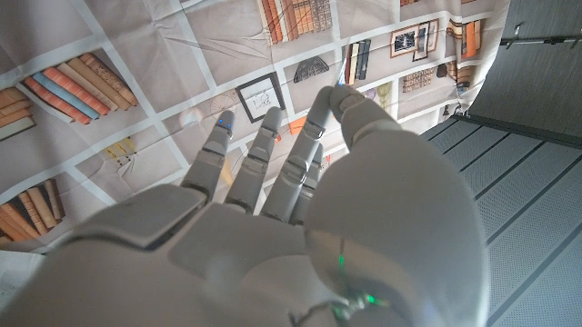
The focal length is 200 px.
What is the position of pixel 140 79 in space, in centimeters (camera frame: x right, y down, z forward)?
(-33.3, -18.2, 43.6)

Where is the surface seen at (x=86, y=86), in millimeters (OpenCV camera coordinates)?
(-421, -157, 409)

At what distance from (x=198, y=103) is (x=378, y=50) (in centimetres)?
55.0

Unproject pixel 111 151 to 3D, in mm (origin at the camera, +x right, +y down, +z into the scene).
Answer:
(-429, -42, 472)

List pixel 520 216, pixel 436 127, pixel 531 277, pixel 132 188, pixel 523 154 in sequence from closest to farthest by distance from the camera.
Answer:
pixel 132 188
pixel 531 277
pixel 520 216
pixel 523 154
pixel 436 127

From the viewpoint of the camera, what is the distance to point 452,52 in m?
0.76

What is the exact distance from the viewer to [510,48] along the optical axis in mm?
1447

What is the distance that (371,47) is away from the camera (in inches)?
24.25

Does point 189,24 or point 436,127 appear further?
point 436,127

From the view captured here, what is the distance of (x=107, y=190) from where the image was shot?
0.50 meters

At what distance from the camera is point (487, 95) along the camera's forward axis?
1.70 m

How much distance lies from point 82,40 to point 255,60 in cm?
32.7

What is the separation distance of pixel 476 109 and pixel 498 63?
1.265 feet

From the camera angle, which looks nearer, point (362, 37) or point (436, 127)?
point (362, 37)

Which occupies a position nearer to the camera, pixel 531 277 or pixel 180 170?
pixel 180 170

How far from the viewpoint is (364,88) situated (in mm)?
667

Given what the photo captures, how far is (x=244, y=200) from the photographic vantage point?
0.12 m

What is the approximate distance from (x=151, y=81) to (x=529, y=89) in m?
2.29

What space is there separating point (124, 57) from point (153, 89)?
2.68 inches

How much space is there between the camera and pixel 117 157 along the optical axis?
48.4 cm

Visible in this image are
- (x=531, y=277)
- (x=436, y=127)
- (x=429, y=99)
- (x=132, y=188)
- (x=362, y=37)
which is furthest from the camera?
(x=436, y=127)

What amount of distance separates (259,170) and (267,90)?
1.530ft

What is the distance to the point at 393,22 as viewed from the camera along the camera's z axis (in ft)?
2.00
